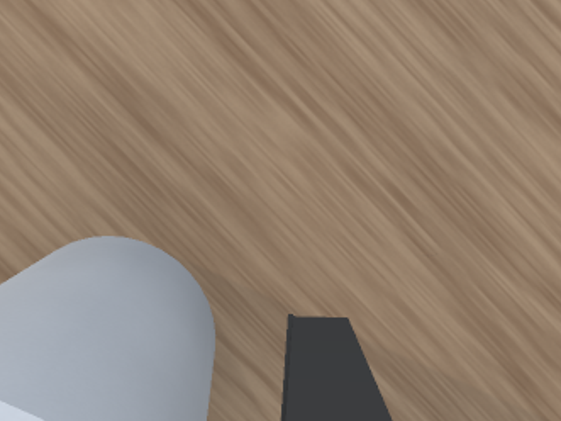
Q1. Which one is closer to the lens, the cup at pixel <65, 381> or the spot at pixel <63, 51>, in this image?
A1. Going with the cup at pixel <65, 381>.

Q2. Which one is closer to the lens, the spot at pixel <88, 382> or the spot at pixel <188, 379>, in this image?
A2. Going with the spot at pixel <88, 382>.

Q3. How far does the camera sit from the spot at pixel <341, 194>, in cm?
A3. 26.0 cm or so.

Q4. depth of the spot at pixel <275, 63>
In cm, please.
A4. Estimated at 25.4 cm.

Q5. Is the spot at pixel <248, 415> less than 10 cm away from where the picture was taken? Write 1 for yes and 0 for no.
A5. 0

